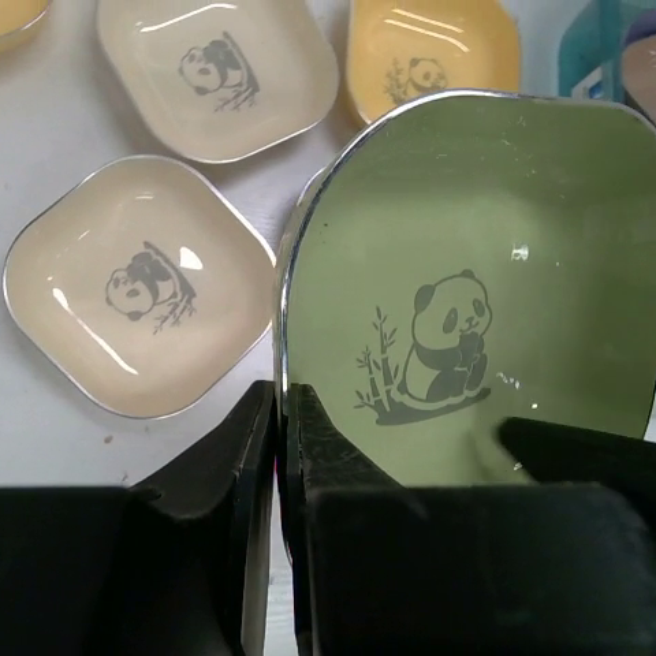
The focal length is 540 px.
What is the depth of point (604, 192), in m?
0.171
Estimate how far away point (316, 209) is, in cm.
14.8
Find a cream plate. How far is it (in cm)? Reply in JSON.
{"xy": [140, 279], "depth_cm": 35.3}
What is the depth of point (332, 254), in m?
0.154
